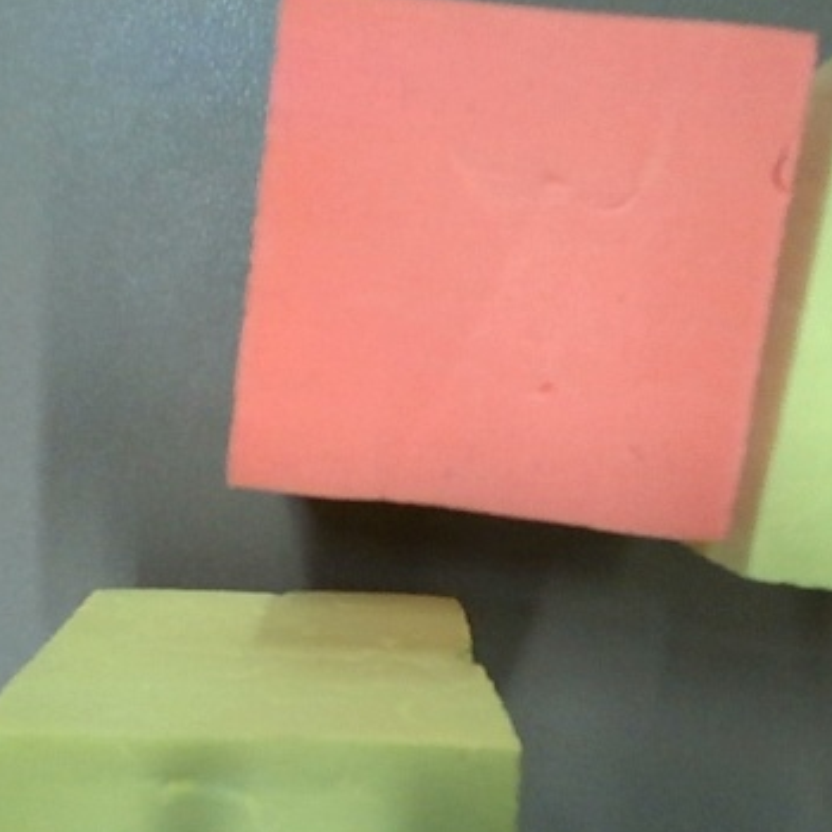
In this picture, the pink block seen at (x=524, y=203) is positioned, with respect to the small matte yellow foam cube seen at (x=243, y=797), to the right.
In image terms, the vertical direction the small matte yellow foam cube seen at (x=243, y=797) must move to reach the pink block seen at (x=524, y=203) is up.
